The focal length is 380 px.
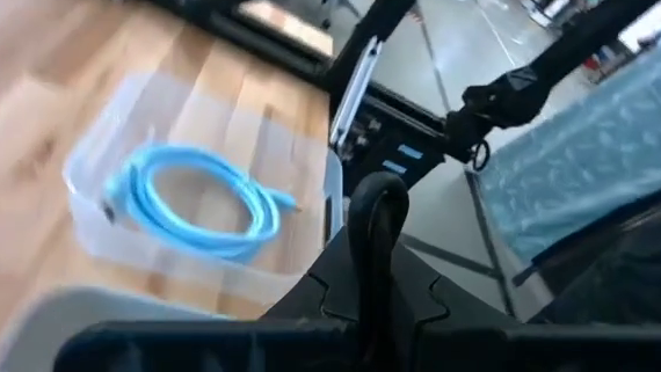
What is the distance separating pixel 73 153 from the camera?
12.44 inches

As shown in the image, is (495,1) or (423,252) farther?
(495,1)

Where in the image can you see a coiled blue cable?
(194, 197)

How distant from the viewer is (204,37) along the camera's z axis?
515mm

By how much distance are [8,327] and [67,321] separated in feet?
0.238

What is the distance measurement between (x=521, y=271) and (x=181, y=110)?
224.7cm

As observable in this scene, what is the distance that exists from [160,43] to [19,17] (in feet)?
0.454

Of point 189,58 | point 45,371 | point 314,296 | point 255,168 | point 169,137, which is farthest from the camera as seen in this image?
point 189,58

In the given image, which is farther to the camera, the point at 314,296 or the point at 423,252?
the point at 423,252

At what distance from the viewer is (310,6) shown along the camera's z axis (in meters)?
2.742

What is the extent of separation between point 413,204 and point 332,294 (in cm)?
200.7

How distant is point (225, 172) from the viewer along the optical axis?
1.185ft

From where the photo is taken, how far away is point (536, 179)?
2.169m

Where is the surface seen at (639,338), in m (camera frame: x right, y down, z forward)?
(0.029, 0.014, 0.035)

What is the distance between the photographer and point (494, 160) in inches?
96.65

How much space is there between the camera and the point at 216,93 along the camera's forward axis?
1.501 feet

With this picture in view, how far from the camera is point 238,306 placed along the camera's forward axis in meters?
0.315

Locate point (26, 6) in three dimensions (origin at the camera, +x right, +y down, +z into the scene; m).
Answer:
(-0.319, -0.188, 0.381)
